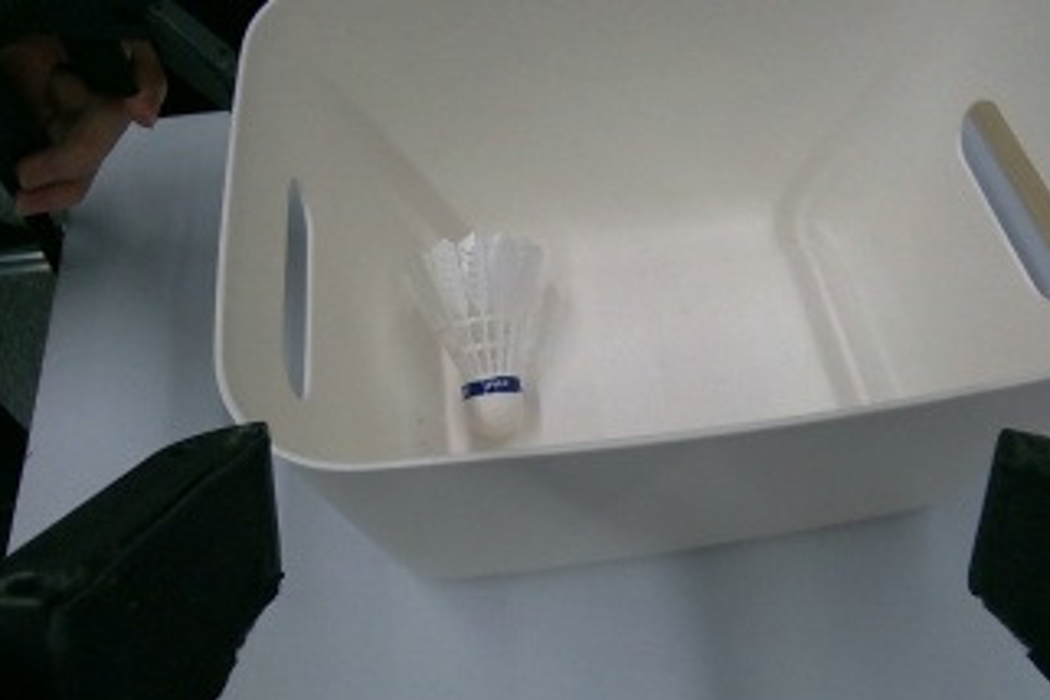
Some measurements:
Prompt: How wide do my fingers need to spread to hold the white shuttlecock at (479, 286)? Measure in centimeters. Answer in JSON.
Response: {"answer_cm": 4}

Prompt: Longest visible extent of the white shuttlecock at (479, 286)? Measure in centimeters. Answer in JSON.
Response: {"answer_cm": 7}

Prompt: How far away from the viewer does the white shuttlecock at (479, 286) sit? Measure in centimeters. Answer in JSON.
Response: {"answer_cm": 29}

